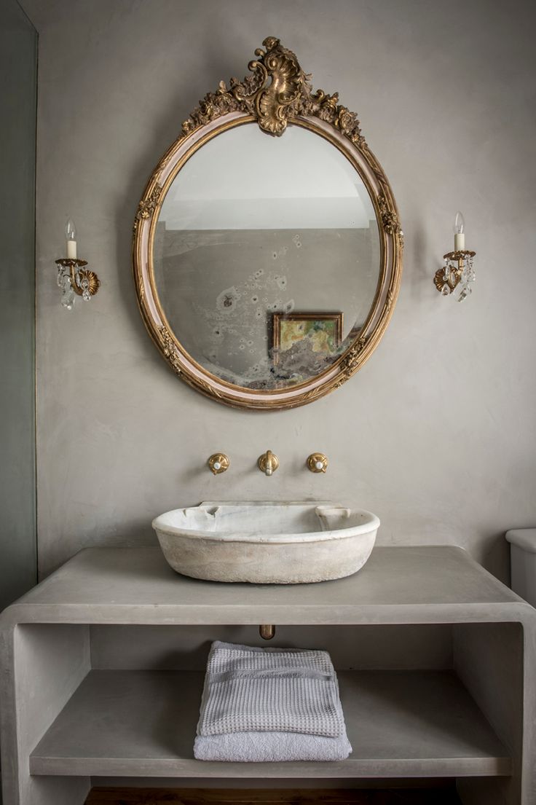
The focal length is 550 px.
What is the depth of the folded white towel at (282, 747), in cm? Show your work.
Endpoints: (193, 747), (351, 747)
Physical span ≈ 32.7 cm
Apparent span = 351 - 193 = 158 px
Distance = focal length * physical span / apparent span = 550 * 32.7 / 158 = 113.8 cm
